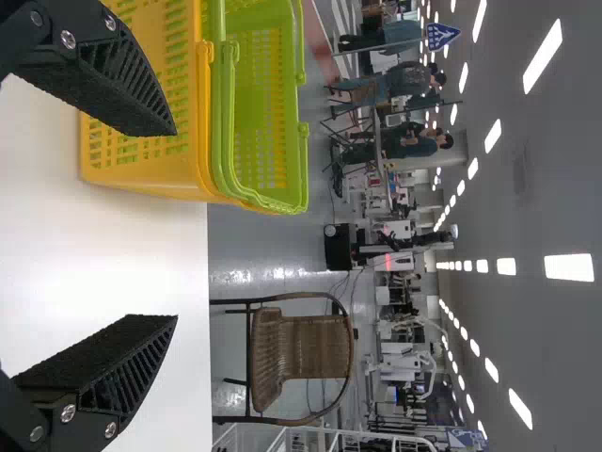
Which has more distance from the camera: the spot at column 554, row 406 or the yellow basket seen at column 142, row 160?
(a) the yellow basket seen at column 142, row 160
(b) the spot at column 554, row 406
(b)
Is the spot at column 323, row 351 nearer to the point the photo was taken from than the spot at column 318, row 405?
(a) Yes
(b) No
(a)
Which is closer to where the photo was taken from, the spot at column 335, row 282 or the spot at column 264, row 217?
(a) the spot at column 335, row 282
(b) the spot at column 264, row 217
(b)
I want to know how far the spot at column 330, row 414 is from the camera.
(a) 2.1 meters
(b) 4.3 meters
(c) 0.5 meters
(d) 1.1 meters
(b)
What depth would a depth sensor at the camera report for the spot at column 309, row 261?
(a) 4.0 meters
(b) 1.6 meters
(c) 1.0 meters
(d) 2.5 meters
(a)
How far would I have to move to get from the yellow basket seen at column 142, row 160 to the spot at column 330, row 414 in a straight line?
(a) 32.6 meters
(b) 16.9 meters
(c) 4.6 meters
(d) 8.8 meters
(c)
